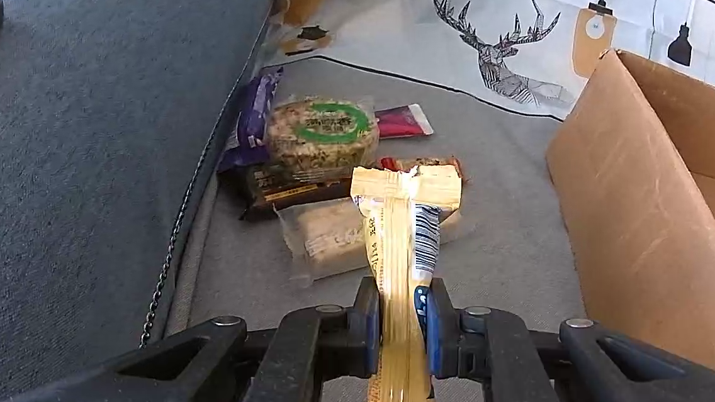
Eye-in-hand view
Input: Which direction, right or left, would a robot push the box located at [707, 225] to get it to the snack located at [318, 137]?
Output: Left
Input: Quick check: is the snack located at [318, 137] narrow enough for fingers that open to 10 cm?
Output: Yes
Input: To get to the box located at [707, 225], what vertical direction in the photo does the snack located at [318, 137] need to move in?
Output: Down
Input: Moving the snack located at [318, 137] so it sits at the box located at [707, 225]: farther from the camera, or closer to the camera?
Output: Closer
